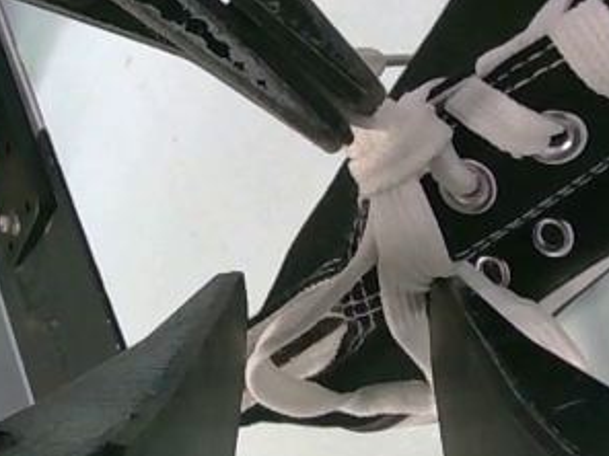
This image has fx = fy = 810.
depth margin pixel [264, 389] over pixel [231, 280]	4 cm.
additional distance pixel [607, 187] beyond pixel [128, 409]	5 cm.
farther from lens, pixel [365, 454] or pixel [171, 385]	Pixel [365, 454].
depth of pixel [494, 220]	14 cm.
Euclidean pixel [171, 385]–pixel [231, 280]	5 cm.
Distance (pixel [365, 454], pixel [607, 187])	15 cm.
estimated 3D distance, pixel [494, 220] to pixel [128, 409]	7 cm.
